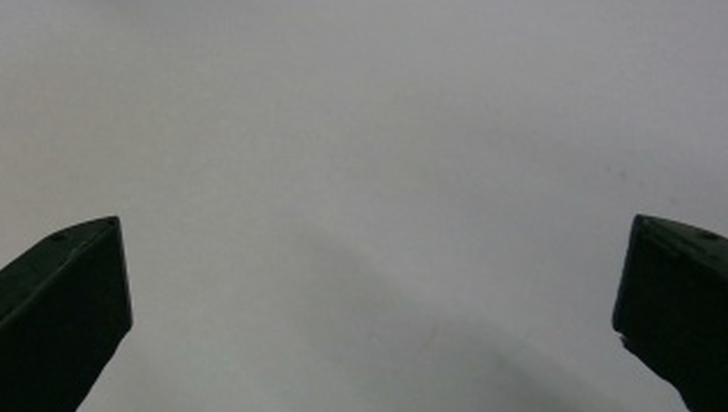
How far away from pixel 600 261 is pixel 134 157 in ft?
0.56

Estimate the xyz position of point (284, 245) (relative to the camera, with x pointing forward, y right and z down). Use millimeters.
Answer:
(163, -26, 13)

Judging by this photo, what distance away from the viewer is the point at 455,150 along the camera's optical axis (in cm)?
17.8

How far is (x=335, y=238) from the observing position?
0.533 feet

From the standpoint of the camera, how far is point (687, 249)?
7.9 centimetres

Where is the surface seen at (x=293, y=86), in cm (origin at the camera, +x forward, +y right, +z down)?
(21.1, -3.0, -5.1)

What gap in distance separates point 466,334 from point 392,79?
110 millimetres

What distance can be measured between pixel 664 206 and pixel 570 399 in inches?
2.66

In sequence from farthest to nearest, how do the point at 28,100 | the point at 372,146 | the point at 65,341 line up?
the point at 28,100 → the point at 372,146 → the point at 65,341

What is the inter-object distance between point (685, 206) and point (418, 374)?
93 millimetres

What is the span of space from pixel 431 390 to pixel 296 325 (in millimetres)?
42

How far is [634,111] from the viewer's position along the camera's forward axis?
0.18m

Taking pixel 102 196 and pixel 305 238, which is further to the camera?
pixel 102 196

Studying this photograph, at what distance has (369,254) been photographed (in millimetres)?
157

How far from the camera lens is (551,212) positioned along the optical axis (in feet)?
0.52

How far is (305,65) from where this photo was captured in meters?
0.22

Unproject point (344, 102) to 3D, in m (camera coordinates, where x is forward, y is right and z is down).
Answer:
(0.201, -0.008, -0.042)

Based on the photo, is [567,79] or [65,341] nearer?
[65,341]

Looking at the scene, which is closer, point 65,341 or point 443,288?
point 65,341

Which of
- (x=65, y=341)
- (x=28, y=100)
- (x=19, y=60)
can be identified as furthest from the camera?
(x=19, y=60)

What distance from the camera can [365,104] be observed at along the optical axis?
0.651 ft

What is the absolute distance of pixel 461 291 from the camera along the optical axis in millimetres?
146

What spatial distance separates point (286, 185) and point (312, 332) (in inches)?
2.27
